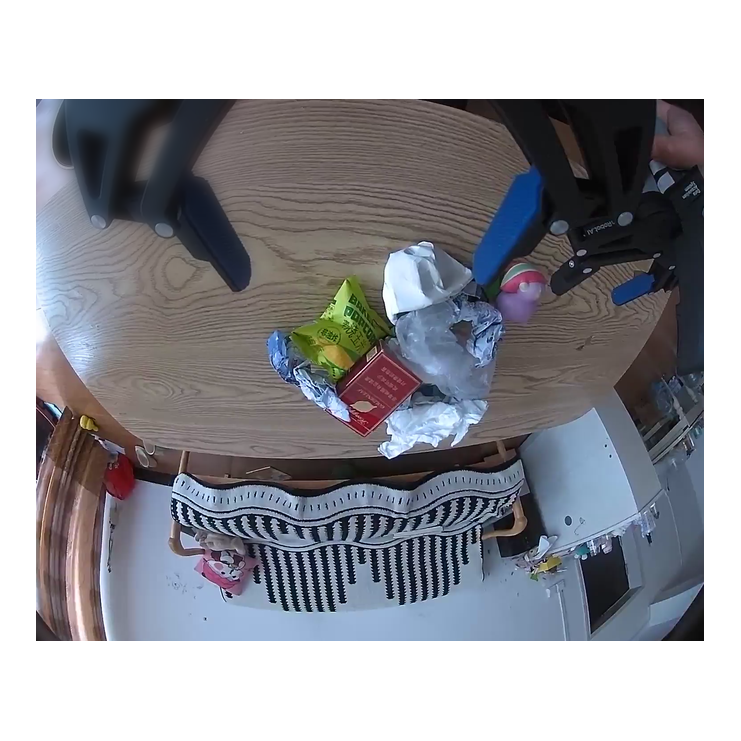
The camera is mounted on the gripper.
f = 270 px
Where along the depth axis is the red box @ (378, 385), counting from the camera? 10.1 inches
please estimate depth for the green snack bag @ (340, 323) 9.4 inches
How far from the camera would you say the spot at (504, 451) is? 50.4 inches
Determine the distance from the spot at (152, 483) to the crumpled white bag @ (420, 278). 95.3 inches
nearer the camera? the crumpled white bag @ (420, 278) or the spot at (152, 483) the crumpled white bag @ (420, 278)
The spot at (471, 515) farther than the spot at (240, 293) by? 33.4 inches
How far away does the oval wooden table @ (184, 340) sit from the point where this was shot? 10.6 inches
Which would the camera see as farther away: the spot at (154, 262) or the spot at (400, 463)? the spot at (400, 463)
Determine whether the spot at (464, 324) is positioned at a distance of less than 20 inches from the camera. yes
